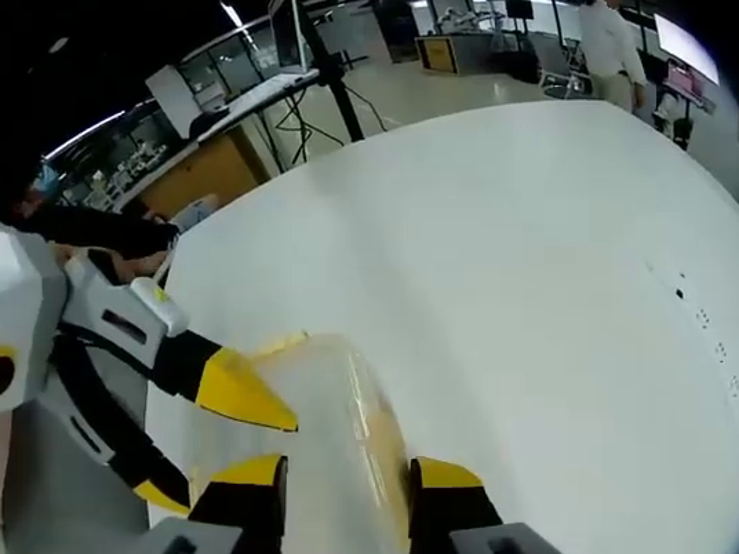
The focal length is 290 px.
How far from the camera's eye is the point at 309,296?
0.902 ft

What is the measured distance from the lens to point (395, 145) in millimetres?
456

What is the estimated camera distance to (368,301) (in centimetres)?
25.3

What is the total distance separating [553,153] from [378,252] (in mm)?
332

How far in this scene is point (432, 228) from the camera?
0.296 m

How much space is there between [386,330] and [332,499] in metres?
0.135

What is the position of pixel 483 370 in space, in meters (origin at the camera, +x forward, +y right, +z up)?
(0.189, 0.083, -0.064)

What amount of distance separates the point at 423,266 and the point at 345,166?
26.1cm

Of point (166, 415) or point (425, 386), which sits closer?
point (425, 386)

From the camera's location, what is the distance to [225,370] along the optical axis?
0.322ft

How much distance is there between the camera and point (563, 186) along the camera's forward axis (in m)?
0.300

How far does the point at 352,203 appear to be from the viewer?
0.362m

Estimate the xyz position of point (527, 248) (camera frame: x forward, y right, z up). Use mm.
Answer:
(250, 152, 32)

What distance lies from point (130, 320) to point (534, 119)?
656 mm

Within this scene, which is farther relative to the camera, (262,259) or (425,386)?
(262,259)

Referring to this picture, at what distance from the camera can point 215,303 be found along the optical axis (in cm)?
30.7

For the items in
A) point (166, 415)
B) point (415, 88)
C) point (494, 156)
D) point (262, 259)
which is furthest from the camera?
point (415, 88)

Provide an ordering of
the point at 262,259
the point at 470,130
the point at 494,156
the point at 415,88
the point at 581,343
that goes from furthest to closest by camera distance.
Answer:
the point at 415,88, the point at 470,130, the point at 494,156, the point at 262,259, the point at 581,343

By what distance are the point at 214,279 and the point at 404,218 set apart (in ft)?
0.818

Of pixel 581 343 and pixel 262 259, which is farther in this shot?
pixel 262 259

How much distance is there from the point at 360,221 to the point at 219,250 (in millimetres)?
214

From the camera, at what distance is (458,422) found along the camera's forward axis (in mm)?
170

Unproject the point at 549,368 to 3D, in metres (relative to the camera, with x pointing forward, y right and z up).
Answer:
(0.175, 0.134, -0.061)
